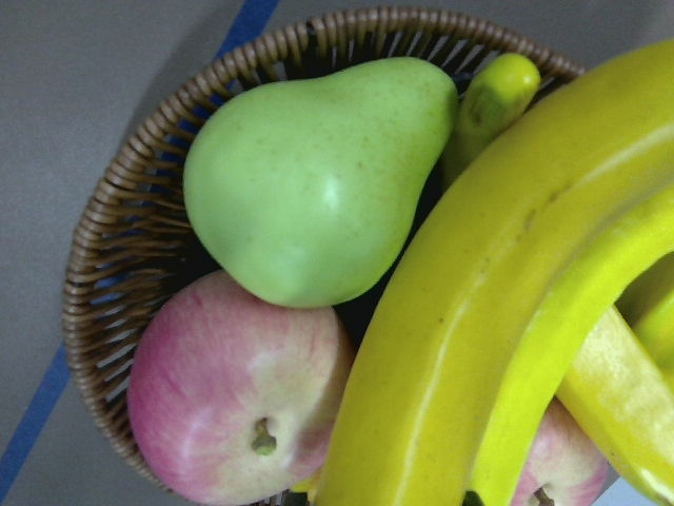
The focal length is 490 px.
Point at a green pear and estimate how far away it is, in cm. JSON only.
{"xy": [308, 171], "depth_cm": 12.5}
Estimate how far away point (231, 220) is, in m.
0.130
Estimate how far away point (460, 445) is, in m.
0.113
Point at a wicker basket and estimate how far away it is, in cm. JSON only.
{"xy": [137, 252], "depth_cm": 17.4}
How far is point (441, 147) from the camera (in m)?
0.148
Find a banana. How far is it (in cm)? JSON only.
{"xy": [560, 213], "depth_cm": 11.2}
